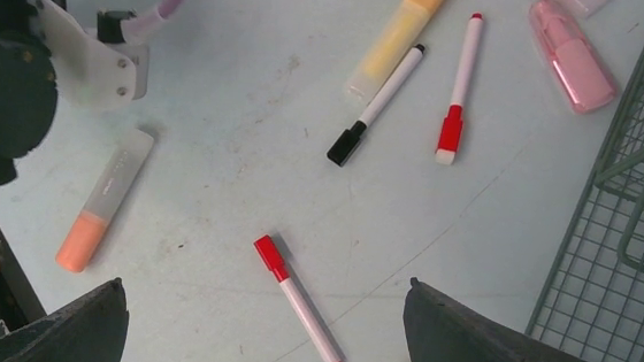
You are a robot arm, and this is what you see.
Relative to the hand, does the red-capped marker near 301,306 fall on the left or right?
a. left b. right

b

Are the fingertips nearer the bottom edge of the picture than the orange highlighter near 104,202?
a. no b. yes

b

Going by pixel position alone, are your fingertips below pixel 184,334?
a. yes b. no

b

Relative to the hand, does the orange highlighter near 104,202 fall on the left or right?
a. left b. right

a

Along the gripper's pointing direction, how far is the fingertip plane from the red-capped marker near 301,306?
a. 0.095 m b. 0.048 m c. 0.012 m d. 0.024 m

a

